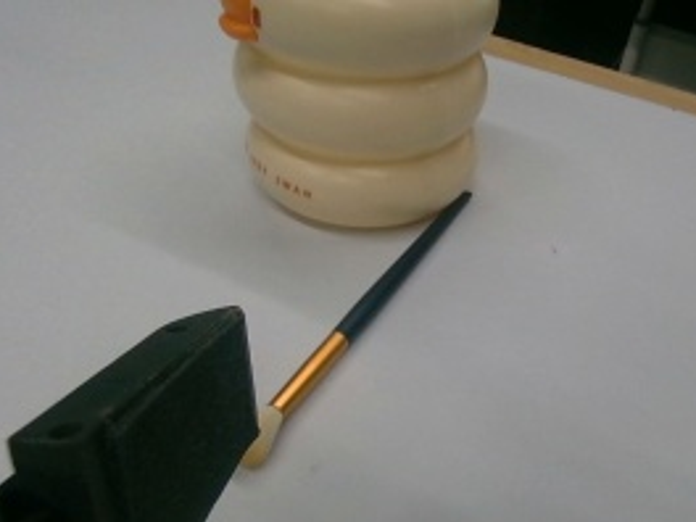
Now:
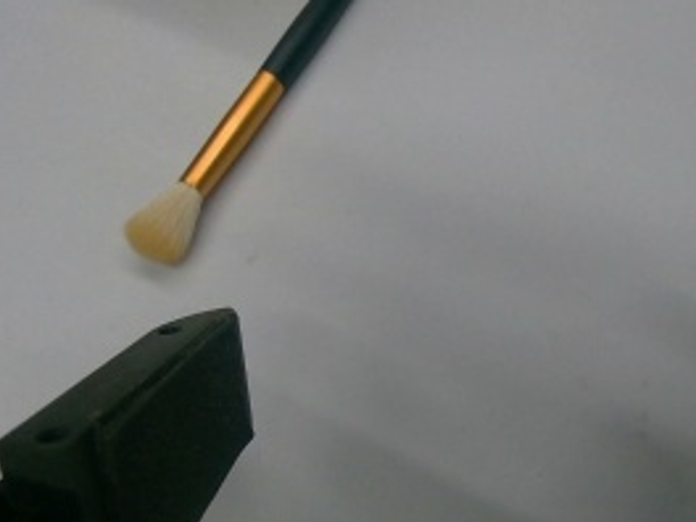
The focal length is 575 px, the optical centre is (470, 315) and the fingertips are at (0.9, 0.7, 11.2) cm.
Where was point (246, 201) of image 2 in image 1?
[314, 425]
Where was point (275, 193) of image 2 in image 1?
[337, 419]
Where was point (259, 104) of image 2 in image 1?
[331, 354]
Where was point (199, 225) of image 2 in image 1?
[277, 438]
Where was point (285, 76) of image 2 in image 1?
[351, 334]
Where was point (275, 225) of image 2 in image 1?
[335, 443]
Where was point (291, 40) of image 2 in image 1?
[359, 309]
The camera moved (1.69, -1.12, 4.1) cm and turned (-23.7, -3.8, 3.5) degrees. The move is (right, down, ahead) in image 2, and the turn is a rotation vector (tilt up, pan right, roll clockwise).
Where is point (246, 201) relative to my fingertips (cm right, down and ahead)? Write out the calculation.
Match in image 1: (314, 425)
Lens distortion: small
With the camera's turn undone = (314, 425) rotated by (23.7, 3.8, -3.5) degrees = (354, 192)
Parallax in x = 354 − 246 = 108 px
Pixels from centre = 354 − 470 = -116 px
Depth = (focal length × move right − pixels from centre × move ahead) ÷ parallax = (575 × 1.69 − (-116) × 4.1) ÷ 108 = (971.75 − (-475.6)) ÷ 108 = 1447.35 ÷ 108 = 13.4 cm
Right of the camera = (x − centre x) × depth ÷ focal length = (246 − 470) × 13.4 ÷ 575 = -5.2 cm
Down from the camera = (y − centre y) × depth ÷ focal length = (201 − 315) × 13.4 ÷ 575 = -2.7 cm
Offset = (right, down, depth) − fingertips = (-5.2, -2.7, 13.4) − (0.9, 0.7, 11.2) = (-6.1, -3.4, 2.2) cm
If I closed now, would that point be between the fingertips? no
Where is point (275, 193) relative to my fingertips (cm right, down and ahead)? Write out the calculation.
Match in image 1: (337, 419)
Lens distortion: small
With the camera's turn undone = (337, 419) rotated by (23.7, 3.8, -3.5) degrees = (375, 185)
Parallax in x = 375 − 275 = 100 px
Pixels from centre = 375 − 470 = -95 px
Depth = (focal length × move right − pixels from centre × move ahead) ÷ parallax = (575 × 1.69 − (-95) × 4.1) ÷ 100 = (971.75 − (-389.5)) ÷ 100 = 1361.25 ÷ 100 = 13.6 cm
Right of the camera = (x − centre x) × depth ÷ focal length = (275 − 470) × 13.6 ÷ 575 = -4.6 cm
Down from the camera = (y − centre y) × depth ÷ focal length = (193 − 315) × 13.6 ÷ 575 = -2.9 cm
Offset = (right, down, depth) − fingertips = (-4.6, -2.9, 13.6) − (0.9, 0.7, 11.2) = (-5.5, -3.6, 2.4) cm
If I closed now, would that point be between the fingertips? no
